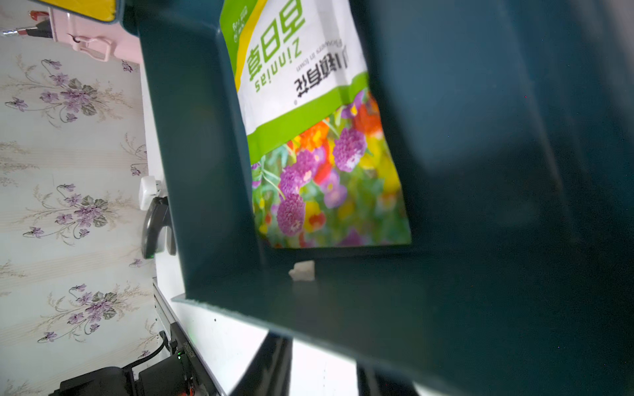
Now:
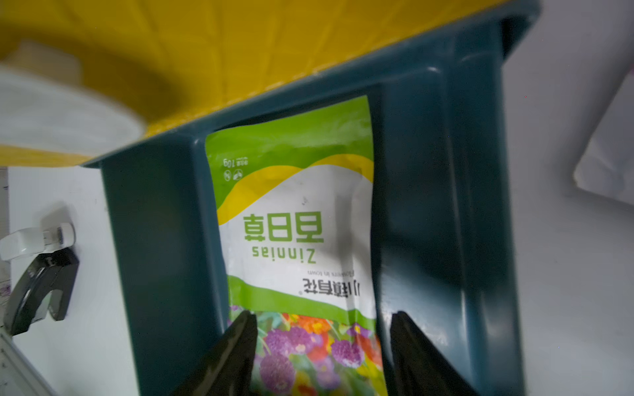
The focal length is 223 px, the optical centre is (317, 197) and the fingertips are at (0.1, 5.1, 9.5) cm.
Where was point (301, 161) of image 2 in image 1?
out of view
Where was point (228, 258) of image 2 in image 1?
[245, 118]
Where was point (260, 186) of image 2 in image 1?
[254, 18]
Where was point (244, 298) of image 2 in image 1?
[258, 146]
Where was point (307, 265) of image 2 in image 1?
[295, 61]
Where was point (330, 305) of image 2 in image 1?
[322, 96]
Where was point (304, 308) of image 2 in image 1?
[302, 119]
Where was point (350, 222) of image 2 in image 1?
out of view
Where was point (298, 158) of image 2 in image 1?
out of view
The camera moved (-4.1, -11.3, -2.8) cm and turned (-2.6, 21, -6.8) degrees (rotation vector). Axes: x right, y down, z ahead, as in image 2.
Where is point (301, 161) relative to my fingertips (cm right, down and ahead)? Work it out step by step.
Match in image 1: out of view, so can't triangulate
Estimated depth: about 12.5 cm
Right of the camera: about -0.9 cm
Down from the camera: about -1.8 cm
From the fingertips = (right, down, depth) - fingertips = (-0.9, -1.8, 12.5) - (0.1, 5.1, 9.5) = (-1.0, -6.9, 3.0) cm
Between the fingers? no
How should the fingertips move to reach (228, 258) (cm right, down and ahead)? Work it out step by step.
Match in image 1: (245, 118)
Lens distortion: small
Corrected for the turn = (245, 118) rotated by (2.6, -21, 6.8) degrees = (149, 72)
Disparity in y = 72 - 258 = -186 px
Pixels from centre = 72 - 197 = -125 px
Depth = (focal length * move down - pixels from centre * move ahead) / disparity = (223 * (-11.3) - (-125) * (-2.8)) / (-186) = (-2519.9 - 350) / (-186) = -2869.9 / (-186) = 15.4 cm
Right of the camera: about -6.2 cm
Down from the camera: about 4.0 cm
From the fingertips = (right, down, depth) - fingertips = (-6.2, 4.0, 15.4) - (0.1, 5.1, 9.5) = (-6.3, -1.1, 5.9) cm
Between the fingers? no
